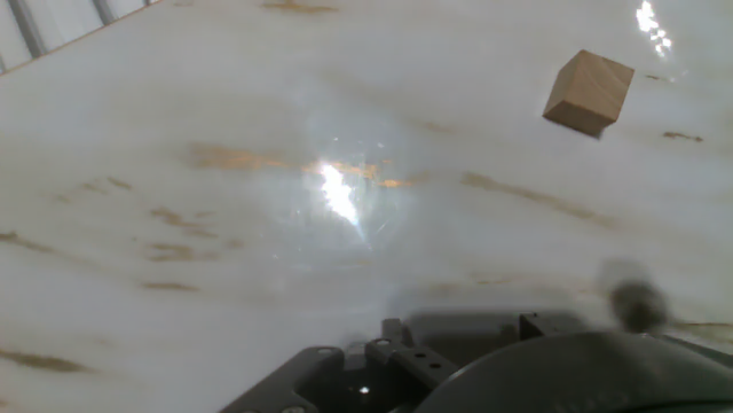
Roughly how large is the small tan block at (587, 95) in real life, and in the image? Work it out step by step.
True size ≈ 3.8 cm
Opposite edges: (575, 128), (602, 57)
Apparent size = √((602 - 575)² + (128 - 57)²) = 76 px
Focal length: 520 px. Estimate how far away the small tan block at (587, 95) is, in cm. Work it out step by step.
Distance from the camera = focal length · true size / apparent size = 520 · 3.8 / 76 = 26.0 cm
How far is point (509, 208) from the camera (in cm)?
28.6
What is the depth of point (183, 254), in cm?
28.3
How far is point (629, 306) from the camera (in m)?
0.282
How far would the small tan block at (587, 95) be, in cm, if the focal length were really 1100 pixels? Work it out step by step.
Distance from the camera = focal length · true size / apparent size = 1100 · 3.8 / 76 = 55.0 cm
